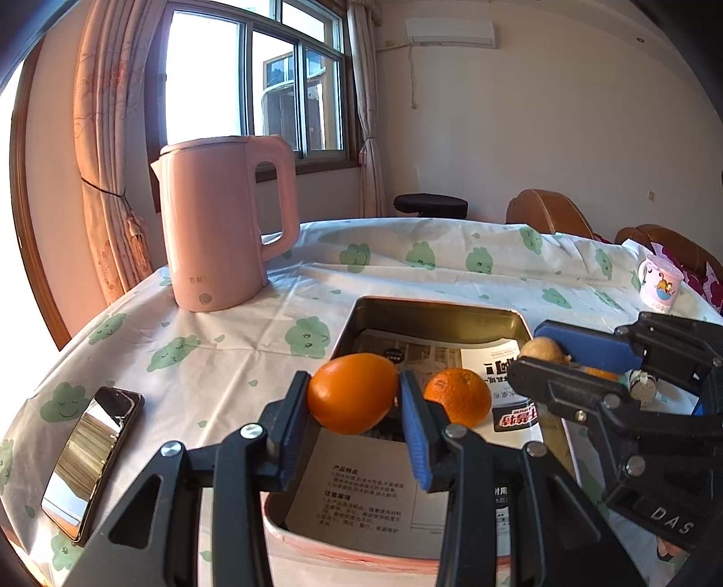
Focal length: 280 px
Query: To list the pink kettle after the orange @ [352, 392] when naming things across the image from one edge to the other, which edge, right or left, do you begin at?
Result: right
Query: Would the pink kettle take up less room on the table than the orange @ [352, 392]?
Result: no
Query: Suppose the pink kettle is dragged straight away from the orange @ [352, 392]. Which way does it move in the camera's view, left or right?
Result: left
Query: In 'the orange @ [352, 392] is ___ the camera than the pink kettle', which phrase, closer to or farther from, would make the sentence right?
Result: closer to
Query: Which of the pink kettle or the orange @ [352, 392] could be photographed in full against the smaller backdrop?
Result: the orange
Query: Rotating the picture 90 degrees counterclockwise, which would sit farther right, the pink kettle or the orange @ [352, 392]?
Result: the orange
